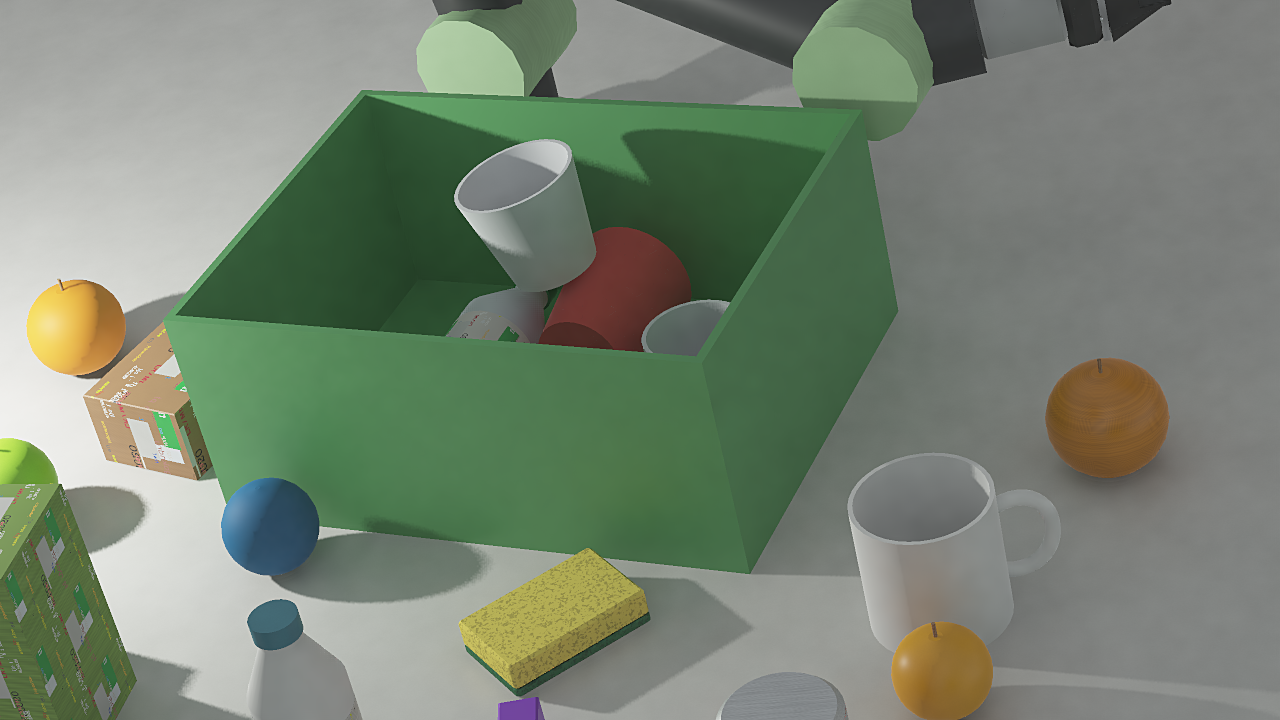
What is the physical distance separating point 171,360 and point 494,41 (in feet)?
1.165

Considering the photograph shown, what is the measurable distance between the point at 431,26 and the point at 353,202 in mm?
179

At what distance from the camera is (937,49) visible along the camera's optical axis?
211.5 cm

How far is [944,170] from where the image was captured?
2337 mm

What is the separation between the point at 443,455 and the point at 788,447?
23.0 centimetres

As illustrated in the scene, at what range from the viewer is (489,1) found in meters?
2.344

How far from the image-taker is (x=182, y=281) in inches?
95.57

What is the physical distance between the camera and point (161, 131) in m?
2.645

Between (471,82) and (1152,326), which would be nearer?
(1152,326)

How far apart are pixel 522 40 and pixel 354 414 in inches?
16.99

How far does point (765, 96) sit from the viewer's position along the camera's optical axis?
8.155 feet

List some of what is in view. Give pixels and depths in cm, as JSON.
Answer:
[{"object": "sponge", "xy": [554, 621], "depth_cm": 193.6}, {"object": "cup", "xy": [618, 293], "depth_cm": 213.9}]

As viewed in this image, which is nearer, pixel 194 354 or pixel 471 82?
pixel 194 354

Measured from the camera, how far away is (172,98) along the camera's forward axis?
8.832ft

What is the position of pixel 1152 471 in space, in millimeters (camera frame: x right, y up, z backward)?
(335, -73, -1982)

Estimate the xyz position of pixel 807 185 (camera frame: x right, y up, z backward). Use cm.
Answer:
(11.2, 11.7, -203.1)

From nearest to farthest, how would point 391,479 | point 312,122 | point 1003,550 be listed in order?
point 1003,550 < point 391,479 < point 312,122

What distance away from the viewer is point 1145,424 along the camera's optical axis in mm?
1943
